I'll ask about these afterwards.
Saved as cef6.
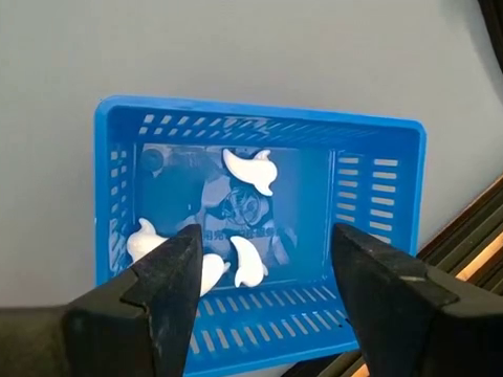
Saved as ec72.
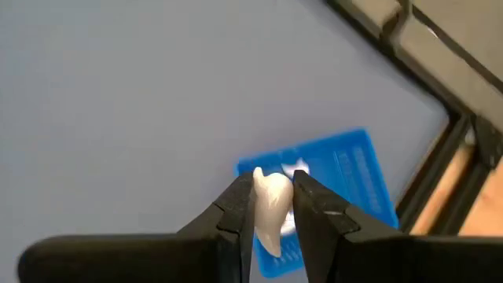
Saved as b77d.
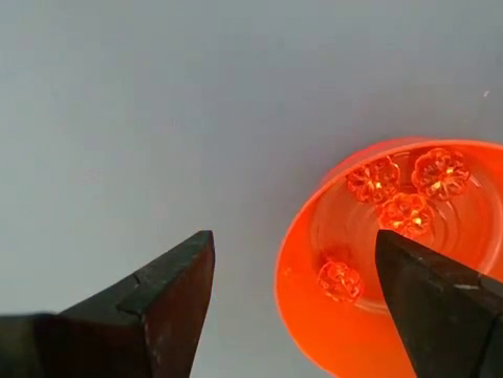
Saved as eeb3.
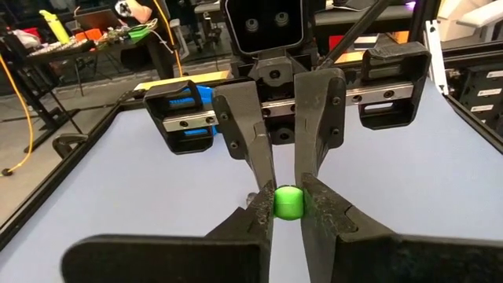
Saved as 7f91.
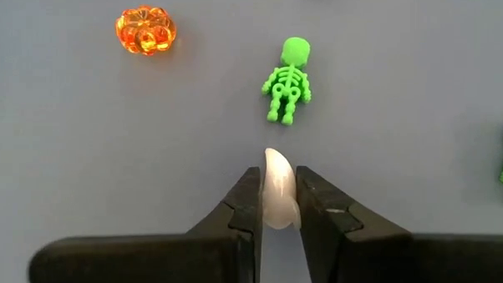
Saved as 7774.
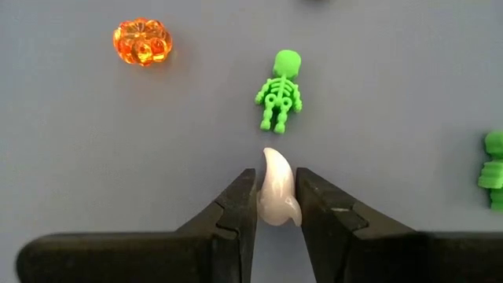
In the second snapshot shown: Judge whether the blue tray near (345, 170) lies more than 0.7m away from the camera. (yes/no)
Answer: no
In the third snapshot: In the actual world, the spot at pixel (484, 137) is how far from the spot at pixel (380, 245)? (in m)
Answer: 0.084m
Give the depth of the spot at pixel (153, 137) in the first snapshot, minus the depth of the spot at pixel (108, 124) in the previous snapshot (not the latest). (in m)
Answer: 0.043m
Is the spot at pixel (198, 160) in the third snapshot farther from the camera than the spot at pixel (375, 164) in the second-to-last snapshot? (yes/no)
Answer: yes
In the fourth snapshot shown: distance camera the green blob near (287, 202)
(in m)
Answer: 0.095m
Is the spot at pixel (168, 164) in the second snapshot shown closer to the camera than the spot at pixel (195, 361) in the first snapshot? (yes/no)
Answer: no
